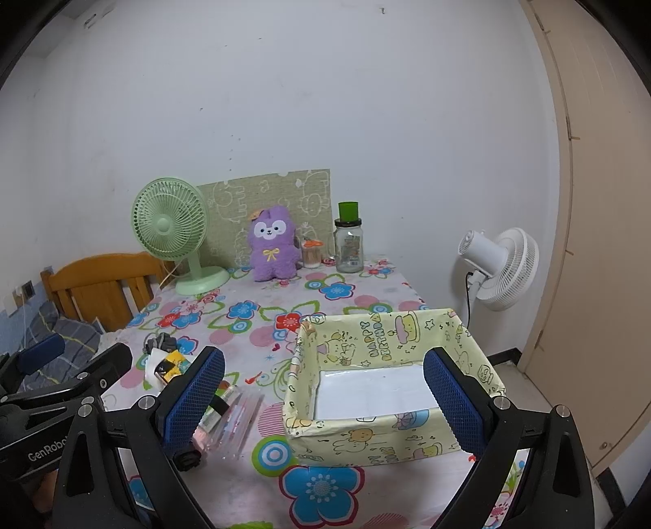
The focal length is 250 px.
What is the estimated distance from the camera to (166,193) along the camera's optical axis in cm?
48.3

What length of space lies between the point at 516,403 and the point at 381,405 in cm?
118.4

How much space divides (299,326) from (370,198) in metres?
0.481

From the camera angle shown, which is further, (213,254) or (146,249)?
(213,254)

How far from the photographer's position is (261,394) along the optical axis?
1.024 ft

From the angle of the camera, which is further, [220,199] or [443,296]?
[443,296]

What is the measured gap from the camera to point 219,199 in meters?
0.712

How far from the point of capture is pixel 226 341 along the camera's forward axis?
1.414 ft

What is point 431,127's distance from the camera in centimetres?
65.8

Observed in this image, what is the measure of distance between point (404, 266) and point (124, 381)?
0.855 metres

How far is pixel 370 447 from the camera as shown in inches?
7.08

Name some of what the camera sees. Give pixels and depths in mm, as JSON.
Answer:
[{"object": "yellow box", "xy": [366, 440], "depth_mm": 174}]

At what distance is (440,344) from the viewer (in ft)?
0.994

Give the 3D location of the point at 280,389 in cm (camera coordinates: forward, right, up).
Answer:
(32.2, -5.9, -15.3)

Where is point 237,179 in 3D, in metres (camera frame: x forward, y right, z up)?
(0.693, -0.265, 0.305)

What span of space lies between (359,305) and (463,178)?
0.615 metres

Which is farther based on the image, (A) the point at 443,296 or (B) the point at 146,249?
(A) the point at 443,296

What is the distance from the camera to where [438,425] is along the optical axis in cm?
16.5
